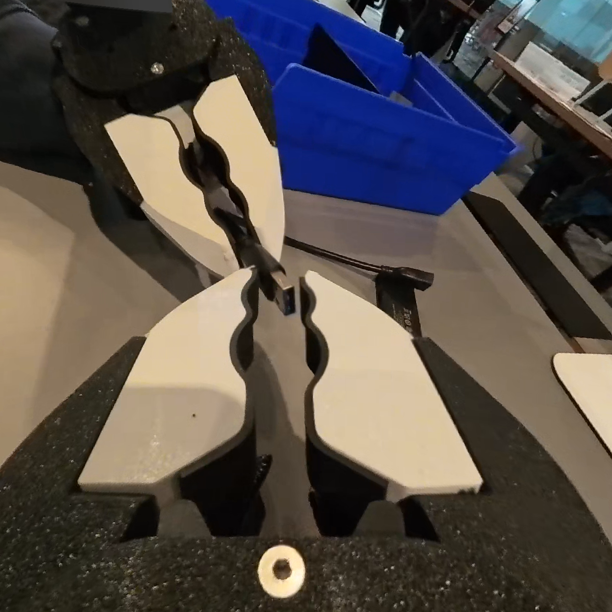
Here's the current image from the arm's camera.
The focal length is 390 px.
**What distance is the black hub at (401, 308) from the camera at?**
0.304 metres

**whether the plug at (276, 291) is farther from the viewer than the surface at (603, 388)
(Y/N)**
N

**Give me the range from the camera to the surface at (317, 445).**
0.070 metres

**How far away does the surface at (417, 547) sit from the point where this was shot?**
0.052 metres

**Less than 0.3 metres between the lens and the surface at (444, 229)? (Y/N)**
N

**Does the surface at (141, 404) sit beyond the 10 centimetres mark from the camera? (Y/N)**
N

